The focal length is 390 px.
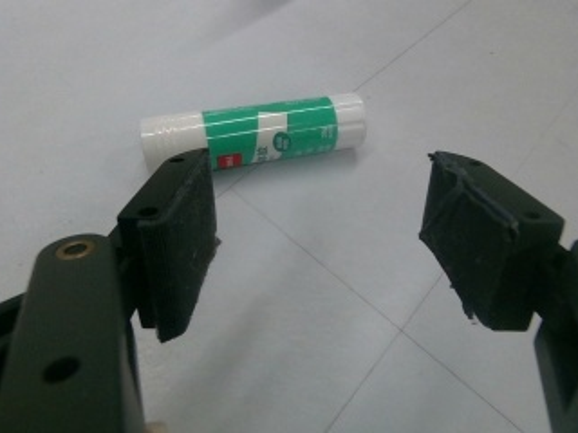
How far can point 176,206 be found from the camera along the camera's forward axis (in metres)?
0.083

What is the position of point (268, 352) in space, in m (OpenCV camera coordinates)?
(-0.007, 0.048, 0.138)

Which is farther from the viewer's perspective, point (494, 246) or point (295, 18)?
point (295, 18)

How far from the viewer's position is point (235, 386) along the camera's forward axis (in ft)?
0.432

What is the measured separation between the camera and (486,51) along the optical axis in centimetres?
24.2

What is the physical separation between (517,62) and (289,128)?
16.9 cm

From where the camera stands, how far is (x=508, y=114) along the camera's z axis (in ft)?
0.697

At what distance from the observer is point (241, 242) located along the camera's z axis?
0.160m

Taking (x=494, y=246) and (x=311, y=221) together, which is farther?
(x=311, y=221)

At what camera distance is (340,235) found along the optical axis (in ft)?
0.542

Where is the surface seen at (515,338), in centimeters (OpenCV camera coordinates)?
(8.7, 4.7, 14.7)

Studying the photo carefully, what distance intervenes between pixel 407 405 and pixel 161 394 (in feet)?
0.271

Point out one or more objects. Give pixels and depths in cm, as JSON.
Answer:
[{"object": "glue stick", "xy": [251, 132], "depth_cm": 16.4}]

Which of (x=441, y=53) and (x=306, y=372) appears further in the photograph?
(x=441, y=53)

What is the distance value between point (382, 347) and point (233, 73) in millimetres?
158

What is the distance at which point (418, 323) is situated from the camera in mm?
148

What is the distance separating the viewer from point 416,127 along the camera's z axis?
202 mm

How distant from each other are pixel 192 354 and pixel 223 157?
79mm
